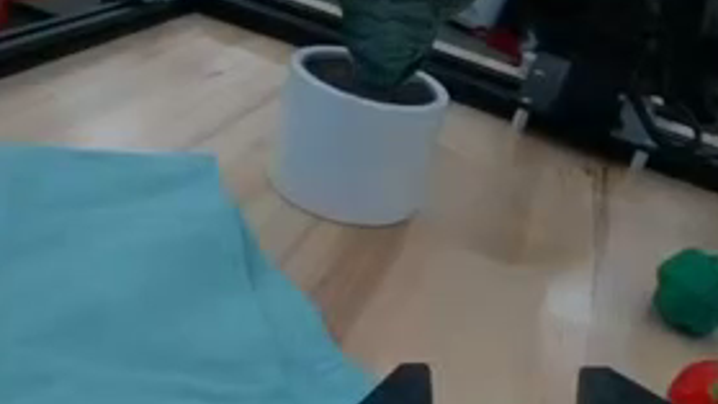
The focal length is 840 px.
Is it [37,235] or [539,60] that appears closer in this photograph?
[37,235]

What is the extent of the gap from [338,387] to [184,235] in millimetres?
112

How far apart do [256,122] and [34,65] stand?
0.489ft

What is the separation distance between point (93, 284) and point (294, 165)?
6.31 inches

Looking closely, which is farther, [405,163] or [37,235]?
[405,163]

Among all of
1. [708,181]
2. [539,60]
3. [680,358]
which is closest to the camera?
[680,358]

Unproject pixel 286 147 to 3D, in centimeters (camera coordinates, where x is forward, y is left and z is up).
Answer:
(48.9, 4.0, 3.0)

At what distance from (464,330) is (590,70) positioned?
0.374 metres

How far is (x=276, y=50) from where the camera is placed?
29.20 inches

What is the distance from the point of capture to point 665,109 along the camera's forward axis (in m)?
0.763

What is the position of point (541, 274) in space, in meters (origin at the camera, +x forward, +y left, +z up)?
(0.486, -0.109, -0.043)

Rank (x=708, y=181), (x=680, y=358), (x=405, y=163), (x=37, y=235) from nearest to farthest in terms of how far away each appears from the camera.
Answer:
1. (x=37, y=235)
2. (x=680, y=358)
3. (x=405, y=163)
4. (x=708, y=181)

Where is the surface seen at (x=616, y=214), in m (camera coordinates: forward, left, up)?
(0.596, -0.189, -0.010)

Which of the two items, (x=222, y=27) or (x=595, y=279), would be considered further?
(x=222, y=27)

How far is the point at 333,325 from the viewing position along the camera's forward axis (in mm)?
387

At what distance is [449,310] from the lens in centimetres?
42.5

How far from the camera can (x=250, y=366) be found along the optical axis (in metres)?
0.332

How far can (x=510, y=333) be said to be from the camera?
0.418 metres

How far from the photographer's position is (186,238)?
39.9cm

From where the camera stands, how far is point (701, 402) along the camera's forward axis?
1.184 feet

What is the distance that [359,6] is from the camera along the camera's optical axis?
447 millimetres

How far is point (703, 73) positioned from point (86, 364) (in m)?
0.407

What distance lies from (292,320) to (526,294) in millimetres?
152
